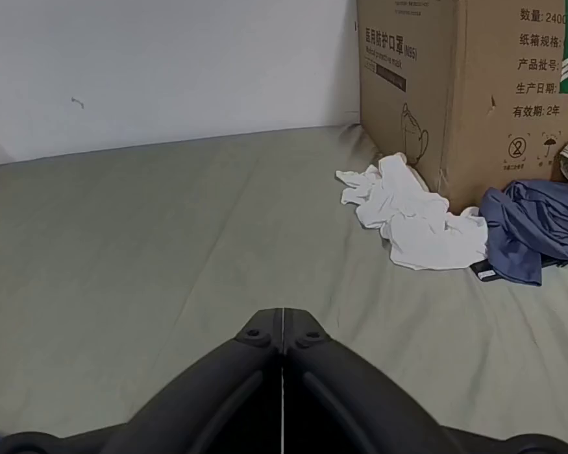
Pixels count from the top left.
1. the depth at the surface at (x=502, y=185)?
Estimated at 60.3 centimeters.
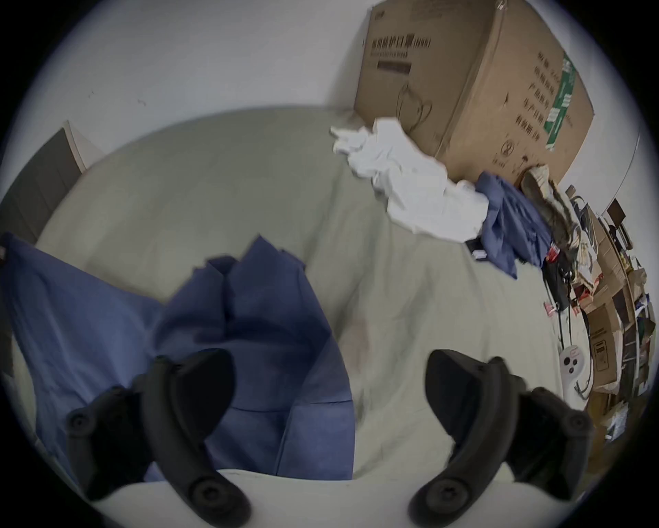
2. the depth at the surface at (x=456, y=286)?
Estimated at 19.4 centimeters.
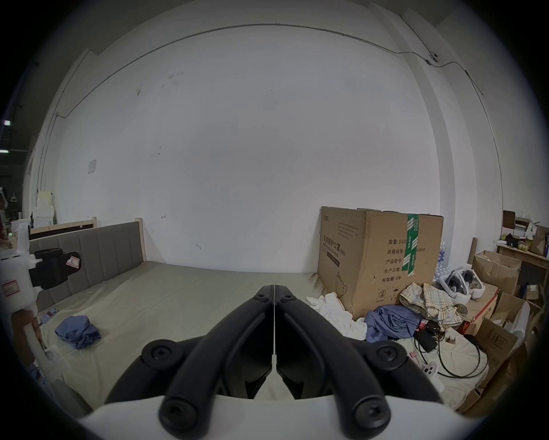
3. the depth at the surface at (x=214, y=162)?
Estimated at 111.4 centimeters.
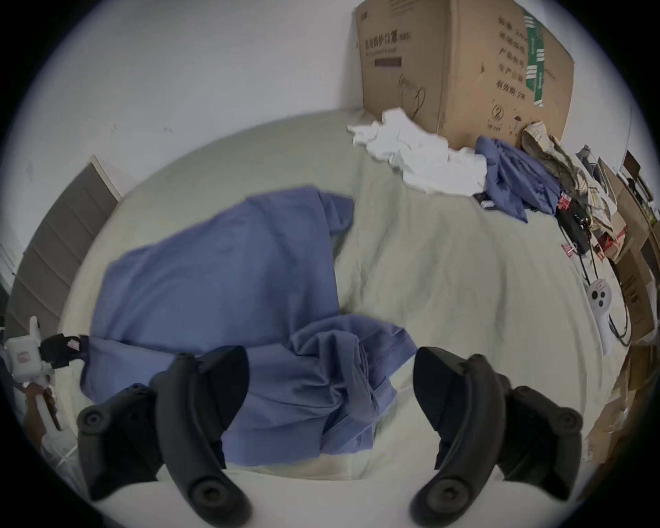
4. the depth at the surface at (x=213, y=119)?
Estimated at 61.5 centimeters.
